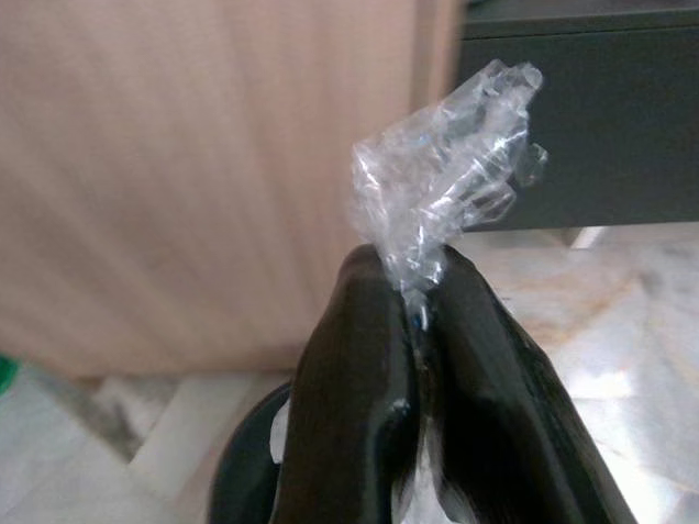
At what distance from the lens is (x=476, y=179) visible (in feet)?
0.278

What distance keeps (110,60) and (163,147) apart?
6.2 cm

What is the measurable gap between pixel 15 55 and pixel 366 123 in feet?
0.602

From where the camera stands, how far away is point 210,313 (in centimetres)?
51.5

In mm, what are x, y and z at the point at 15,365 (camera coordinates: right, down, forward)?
(-673, 208, 893)

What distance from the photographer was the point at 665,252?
3.019 feet

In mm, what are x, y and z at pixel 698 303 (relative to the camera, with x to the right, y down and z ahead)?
(685, 82, 866)

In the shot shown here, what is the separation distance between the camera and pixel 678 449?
0.743 meters

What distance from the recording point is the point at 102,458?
799 millimetres

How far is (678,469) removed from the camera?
726 mm

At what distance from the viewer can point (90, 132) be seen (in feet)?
0.862

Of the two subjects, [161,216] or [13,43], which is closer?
[13,43]

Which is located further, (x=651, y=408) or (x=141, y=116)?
(x=651, y=408)

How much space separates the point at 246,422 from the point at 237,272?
19.6 cm

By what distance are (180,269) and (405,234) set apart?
38.1cm

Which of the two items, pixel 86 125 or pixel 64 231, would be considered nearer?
pixel 86 125

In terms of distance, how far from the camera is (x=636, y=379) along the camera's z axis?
805mm

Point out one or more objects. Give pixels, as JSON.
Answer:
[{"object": "crumpled clear plastic wrapper", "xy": [443, 190]}]
